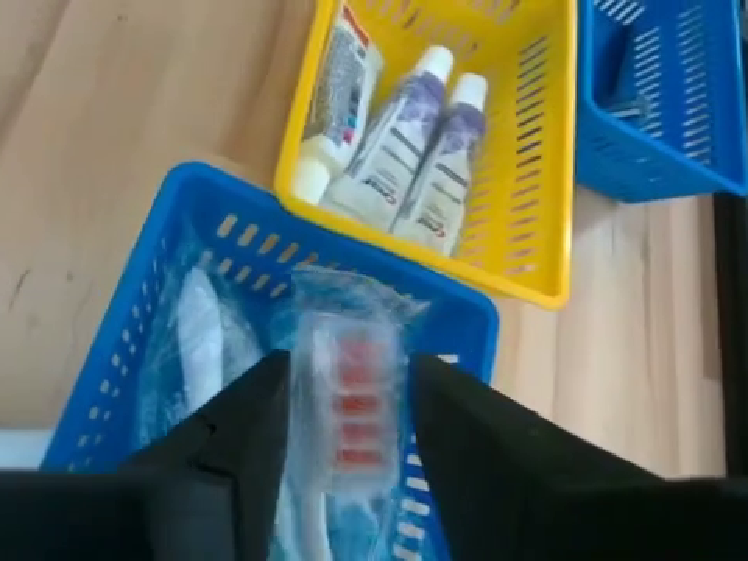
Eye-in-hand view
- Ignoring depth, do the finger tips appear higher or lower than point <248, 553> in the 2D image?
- higher
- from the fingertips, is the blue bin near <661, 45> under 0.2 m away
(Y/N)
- N
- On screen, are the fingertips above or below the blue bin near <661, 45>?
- below
